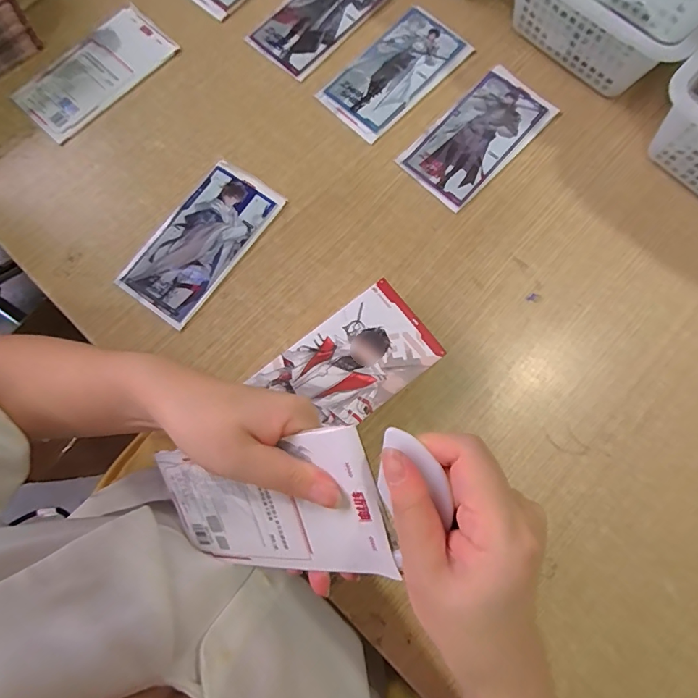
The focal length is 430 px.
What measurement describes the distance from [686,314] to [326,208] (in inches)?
14.09

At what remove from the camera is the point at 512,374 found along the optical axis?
395 mm

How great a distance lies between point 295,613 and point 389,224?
1.121 feet

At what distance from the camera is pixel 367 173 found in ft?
1.444

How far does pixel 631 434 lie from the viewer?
385mm

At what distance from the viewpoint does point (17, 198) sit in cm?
44.0

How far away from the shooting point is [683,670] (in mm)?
342

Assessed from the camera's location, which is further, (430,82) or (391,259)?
(430,82)

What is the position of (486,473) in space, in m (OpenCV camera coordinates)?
(0.057, 0.052, 0.182)

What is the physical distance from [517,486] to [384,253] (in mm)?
242

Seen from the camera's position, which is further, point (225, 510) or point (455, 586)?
point (225, 510)

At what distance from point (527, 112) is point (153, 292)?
42.1cm

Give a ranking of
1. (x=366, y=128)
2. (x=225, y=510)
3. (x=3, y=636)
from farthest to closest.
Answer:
(x=366, y=128) → (x=225, y=510) → (x=3, y=636)

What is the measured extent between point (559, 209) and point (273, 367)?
321 millimetres

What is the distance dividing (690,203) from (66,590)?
0.593 metres

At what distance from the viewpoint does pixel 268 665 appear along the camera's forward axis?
0.813ft

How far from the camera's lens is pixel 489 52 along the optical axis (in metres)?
0.474

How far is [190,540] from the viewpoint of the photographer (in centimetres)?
29.9

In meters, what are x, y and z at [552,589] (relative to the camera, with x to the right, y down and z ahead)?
(0.167, 0.197, 0.354)

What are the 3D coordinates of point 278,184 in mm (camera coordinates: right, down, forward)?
(-72, -167, 442)

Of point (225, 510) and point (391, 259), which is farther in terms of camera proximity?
point (391, 259)

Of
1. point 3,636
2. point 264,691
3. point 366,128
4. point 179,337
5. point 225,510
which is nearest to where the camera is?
point 3,636

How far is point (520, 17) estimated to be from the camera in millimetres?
451
